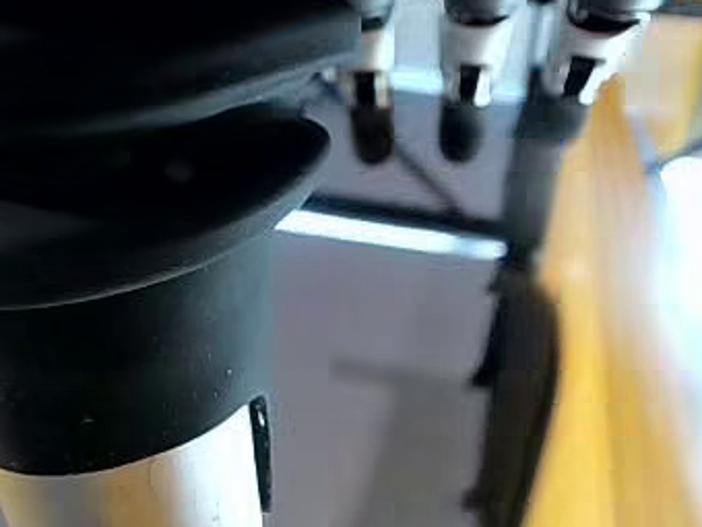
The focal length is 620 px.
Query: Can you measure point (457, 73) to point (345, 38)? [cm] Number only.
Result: 11.7
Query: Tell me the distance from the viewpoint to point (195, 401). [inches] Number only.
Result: 3.1
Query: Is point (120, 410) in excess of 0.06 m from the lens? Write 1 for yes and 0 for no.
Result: 1
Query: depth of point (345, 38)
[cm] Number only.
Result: 6.4
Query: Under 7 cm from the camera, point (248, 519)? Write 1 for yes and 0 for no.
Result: 0
